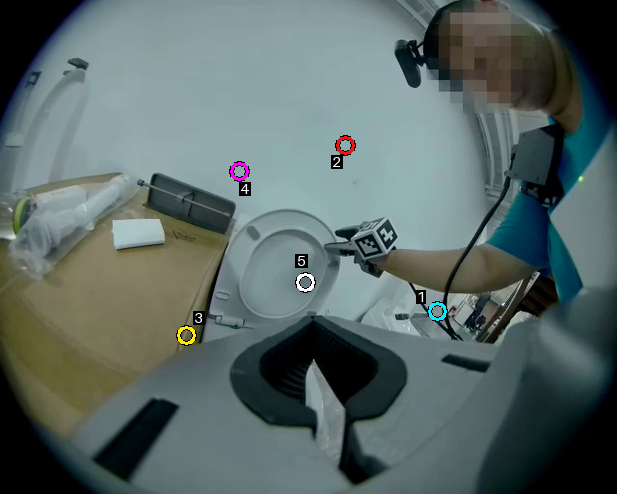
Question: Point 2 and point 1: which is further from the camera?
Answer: Point 1.

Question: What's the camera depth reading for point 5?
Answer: 18.7 in.

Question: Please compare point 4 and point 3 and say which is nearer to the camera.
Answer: Point 3.

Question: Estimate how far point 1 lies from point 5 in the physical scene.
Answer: 128.3 in.

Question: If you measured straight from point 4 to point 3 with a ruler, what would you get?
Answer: 21.3 in.

